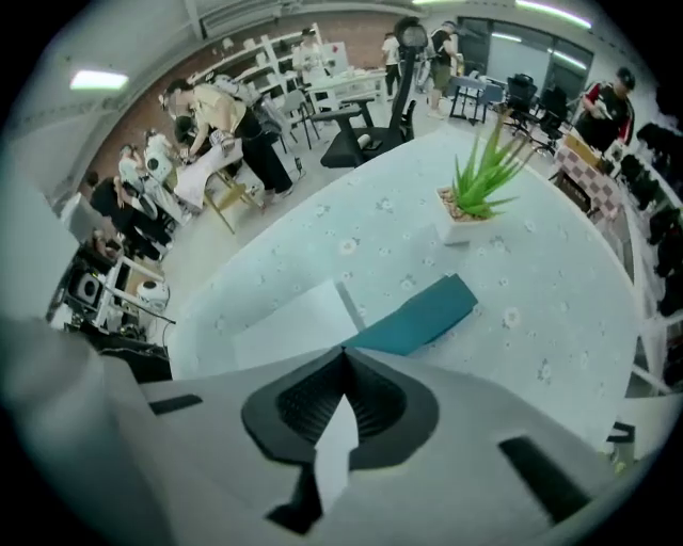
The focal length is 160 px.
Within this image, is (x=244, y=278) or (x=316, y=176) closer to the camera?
(x=244, y=278)

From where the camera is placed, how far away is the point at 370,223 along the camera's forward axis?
0.201 m

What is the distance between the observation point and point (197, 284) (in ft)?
4.530

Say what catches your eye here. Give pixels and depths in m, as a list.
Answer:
- small potted plant (477, 191): 0.100 m
- teal stapler (418, 315): 0.103 m

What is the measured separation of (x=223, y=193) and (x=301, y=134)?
1634 mm

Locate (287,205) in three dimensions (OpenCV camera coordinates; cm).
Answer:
(-55.7, -62.6, 150.4)

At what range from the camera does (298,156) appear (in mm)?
1929

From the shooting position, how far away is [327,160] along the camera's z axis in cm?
90.5

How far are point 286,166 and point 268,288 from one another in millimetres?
2255

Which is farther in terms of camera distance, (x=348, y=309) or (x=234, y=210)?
(x=234, y=210)

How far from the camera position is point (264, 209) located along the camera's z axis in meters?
1.565

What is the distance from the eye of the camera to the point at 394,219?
0.642 ft

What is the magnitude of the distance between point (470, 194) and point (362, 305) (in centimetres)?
14.1

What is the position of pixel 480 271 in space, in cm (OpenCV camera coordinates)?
(14.9, 0.4, 14.4)

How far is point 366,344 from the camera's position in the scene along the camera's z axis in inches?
3.87

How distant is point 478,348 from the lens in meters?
0.116

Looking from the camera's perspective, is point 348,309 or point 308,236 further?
point 308,236

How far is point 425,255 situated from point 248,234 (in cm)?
170.2
